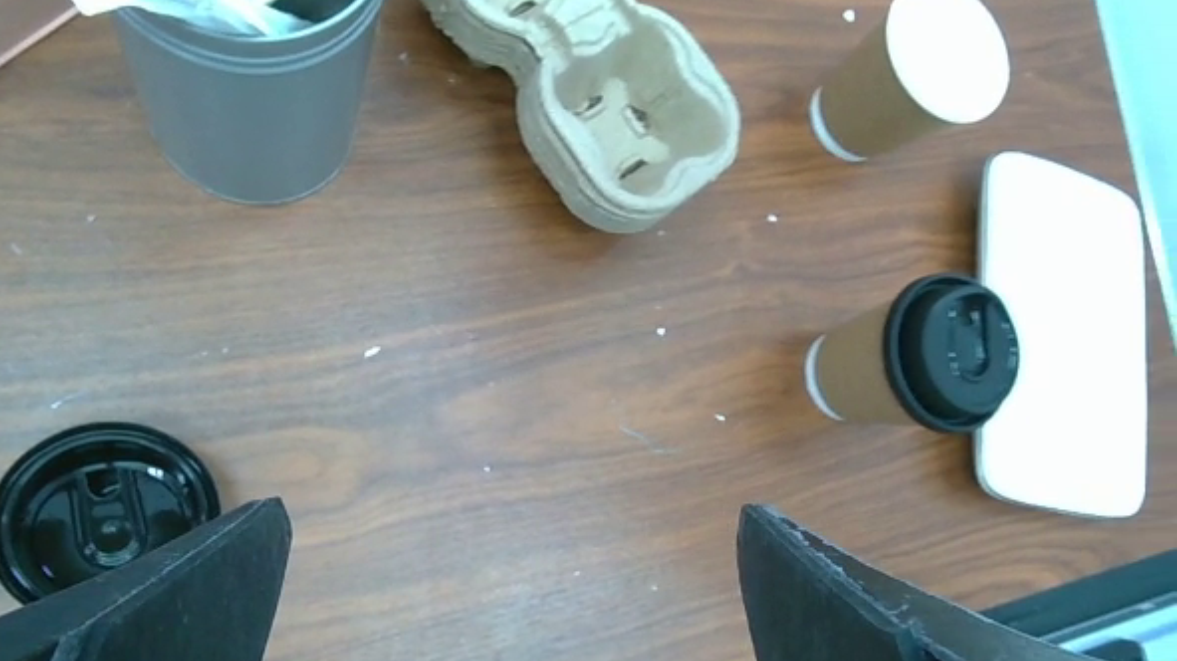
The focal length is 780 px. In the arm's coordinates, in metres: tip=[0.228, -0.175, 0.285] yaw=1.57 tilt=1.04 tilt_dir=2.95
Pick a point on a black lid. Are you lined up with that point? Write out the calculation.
Black lid: at (98, 496)
Where the gripper would land if lowered straight down: (370, 522)
Error right in the image ≈ -0.123 m
Error up in the image ≈ 0.012 m
Image right, in the arm's axes = (cos(yaw), sin(yaw)) = (cos(1.57), sin(1.57)) = (0.001, 1.000)
Image up, in the arm's axes = (-sin(yaw), cos(yaw)) = (-1.000, 0.001)
Move = error right × image right + error up × image up = -0.123 × (0.001, 1.000) + 0.012 × (-1.000, 0.001) = (-0.012, -0.123) m
New position = tip + move = (0.228, -0.175) + (-0.012, -0.123) = (0.216, -0.298) m
Distance to move = √((-0.012)² + (-0.123)²) = 0.124 m
Lined up (within 0.02 m)? 0.124 ≥ 0.02, so no
